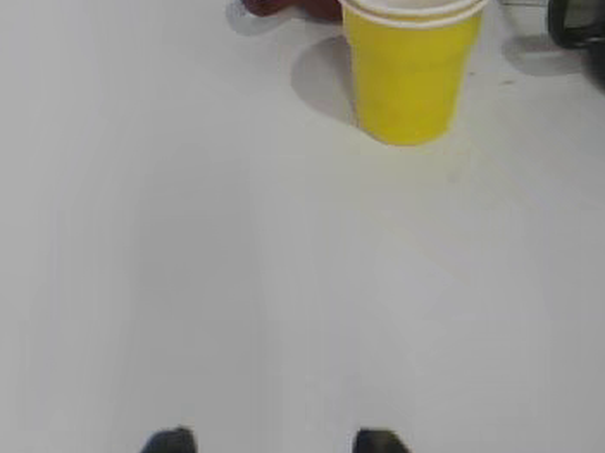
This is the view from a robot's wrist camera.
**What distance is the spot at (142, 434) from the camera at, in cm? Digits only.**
31.6

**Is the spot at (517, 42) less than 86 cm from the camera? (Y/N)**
Y.

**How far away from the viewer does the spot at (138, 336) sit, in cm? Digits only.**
34.8

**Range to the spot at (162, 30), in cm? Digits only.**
50.6

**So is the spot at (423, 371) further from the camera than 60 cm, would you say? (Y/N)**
N.

